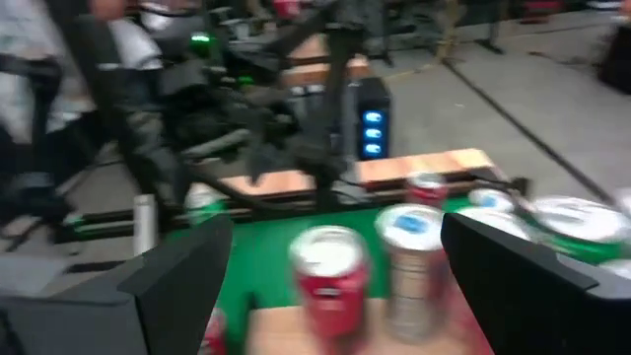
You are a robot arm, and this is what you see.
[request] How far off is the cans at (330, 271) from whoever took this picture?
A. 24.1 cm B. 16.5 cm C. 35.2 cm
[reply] A. 24.1 cm
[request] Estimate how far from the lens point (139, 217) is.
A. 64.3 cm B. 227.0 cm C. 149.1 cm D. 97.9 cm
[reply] A. 64.3 cm
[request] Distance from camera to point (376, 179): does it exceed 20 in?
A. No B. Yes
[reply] B. Yes
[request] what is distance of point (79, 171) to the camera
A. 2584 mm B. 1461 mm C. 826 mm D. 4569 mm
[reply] A. 2584 mm
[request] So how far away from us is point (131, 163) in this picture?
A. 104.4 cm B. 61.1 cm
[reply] B. 61.1 cm
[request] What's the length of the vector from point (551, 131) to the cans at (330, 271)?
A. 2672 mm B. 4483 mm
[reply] A. 2672 mm
